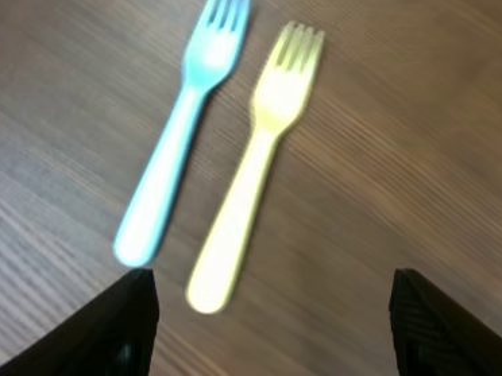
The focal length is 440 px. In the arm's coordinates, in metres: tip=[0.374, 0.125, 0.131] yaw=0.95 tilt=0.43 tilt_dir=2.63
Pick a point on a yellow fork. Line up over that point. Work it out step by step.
Yellow fork: pixel (257, 161)
Spot straight below the gripper: (289, 188)
Gap right in the picture ≈ -0.017 m
Gap up in the picture ≈ 0.015 m
Picture right, in the arm's axes = (cos(yaw), sin(yaw)) = (cos(0.95), sin(0.95)) = (0.582, 0.813)
Picture up, in the arm's axes = (-sin(yaw), cos(yaw)) = (-0.813, 0.582)
Move = gap right × picture right + gap up × picture up = -0.017 × (0.582, 0.813) + 0.015 × (-0.813, 0.582) = (-0.022, -0.005) m
Target = tip + move = (0.374, 0.125) + (-0.022, -0.005) = (0.352, 0.120) m
Length of the move = √((-0.022)² + (-0.005)²) = 0.023 m
Already lined up (within 0.02 m)? 0.023 ≥ 0.02, so no
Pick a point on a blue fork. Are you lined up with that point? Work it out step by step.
Blue fork: pixel (181, 127)
Spot straight below the gripper: (289, 188)
Gap right in the picture ≈ -0.058 m
Gap up in the picture ≈ 0.032 m
Picture right, in the arm's axes = (cos(yaw), sin(yaw)) = (cos(0.95), sin(0.95)) = (0.582, 0.813)
Picture up, in the arm's axes = (-sin(yaw), cos(yaw)) = (-0.813, 0.582)
Move = gap right × picture right + gap up × picture up = -0.058 × (0.582, 0.813) + 0.032 × (-0.813, 0.582) = (-0.060, -0.029) m
Target = tip + move = (0.374, 0.125) + (-0.060, -0.029) = (0.314, 0.096) m
Length of the move = √((-0.060)² + (-0.029)²) = 0.067 m
Lined up (within 0.02 m)? 0.067 ≥ 0.02, so no
